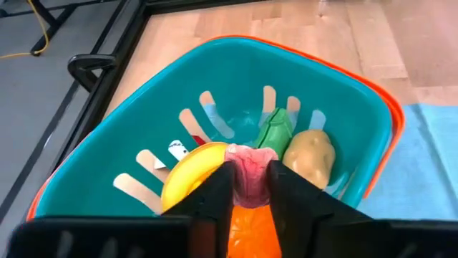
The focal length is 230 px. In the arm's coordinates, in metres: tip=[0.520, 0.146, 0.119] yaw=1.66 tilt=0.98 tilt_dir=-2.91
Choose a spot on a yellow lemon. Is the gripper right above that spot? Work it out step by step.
Yellow lemon: at (193, 175)
Going straight down, the gripper lands at: (252, 171)
Error right in the picture ≈ -0.062 m
Error up in the picture ≈ 0.040 m
Picture right, in the arm's axes = (cos(yaw), sin(yaw)) = (cos(1.66), sin(1.66)) = (-0.089, 0.996)
Picture up, in the arm's axes = (-sin(yaw), cos(yaw)) = (-0.996, -0.089)
Move = error right × picture right + error up × picture up = -0.062 × (-0.089, 0.996) + 0.040 × (-0.996, -0.089) = (-0.034, -0.065) m
Goal = tip + move = (0.520, 0.146) + (-0.034, -0.065) = (0.486, 0.081) m
Length of the move = √((-0.034)² + (-0.065)²) = 0.073 m
Lined up (within 0.02 m)? 0.073 ≥ 0.02, so no
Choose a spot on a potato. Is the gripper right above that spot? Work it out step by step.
Potato: at (308, 155)
Going straight down, the gripper lands at: (252, 171)
Error right in the picture ≈ 0.039 m
Error up in the picture ≈ 0.048 m
Picture right, in the arm's axes = (cos(yaw), sin(yaw)) = (cos(1.66), sin(1.66)) = (-0.089, 0.996)
Picture up, in the arm's axes = (-sin(yaw), cos(yaw)) = (-0.996, -0.089)
Move = error right × picture right + error up × picture up = 0.039 × (-0.089, 0.996) + 0.048 × (-0.996, -0.089) = (-0.051, 0.035) m
Goal = tip + move = (0.520, 0.146) + (-0.051, 0.035) = (0.469, 0.181) m
Length of the move = √((-0.051)² + 0.035²) = 0.062 m
Lined up (within 0.02 m)? 0.062 ≥ 0.02, so no
